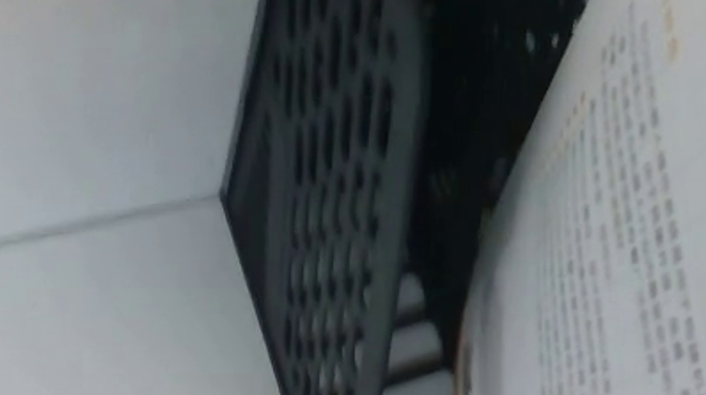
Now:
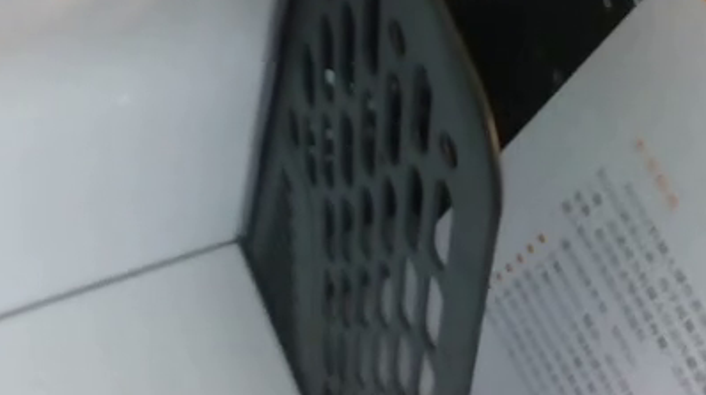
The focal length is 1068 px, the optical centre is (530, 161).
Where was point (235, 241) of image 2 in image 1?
[217, 196]
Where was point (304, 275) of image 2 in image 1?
[275, 211]
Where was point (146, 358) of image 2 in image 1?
[128, 296]
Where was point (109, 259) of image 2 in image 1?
[104, 197]
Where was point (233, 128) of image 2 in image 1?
[224, 74]
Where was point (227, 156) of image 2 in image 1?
[218, 104]
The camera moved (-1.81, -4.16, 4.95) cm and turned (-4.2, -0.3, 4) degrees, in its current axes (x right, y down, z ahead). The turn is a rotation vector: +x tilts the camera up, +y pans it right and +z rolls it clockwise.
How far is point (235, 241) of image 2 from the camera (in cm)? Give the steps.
Same point in image 1: (217, 196)
Lens distortion: small
Without the rotation = (217, 196) rotated by (4.2, 0.3, -4) degrees = (224, 139)
Parallax in y = 139 − 241 = -102 px
Pixels from centre = 139 − 161 = -22 px
Depth = (focal length × move down − pixels from centre × move ahead) / parallax = (1068 × (-4.16) − (-22) × 4.95) / (-102) = (-4442.88 − (-108.9)) / (-102) = -4333.98 / (-102) = 42.5 cm
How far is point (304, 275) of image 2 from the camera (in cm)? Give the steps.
Same point in image 1: (275, 211)
Lens distortion: small
Without the rotation = (275, 211) rotated by (4.2, 0.3, -4) degrees = (283, 150)
Parallax in y = 150 − 275 = -125 px
Pixels from centre = 150 − 161 = -11 px
Depth = (focal length × move down − pixels from centre × move ahead) / parallax = (1068 × (-4.16) − (-11) × 4.95) / (-125) = (-4442.88 − (-54.45)) / (-125) = -4388.43 / (-125) = 35.1 cm
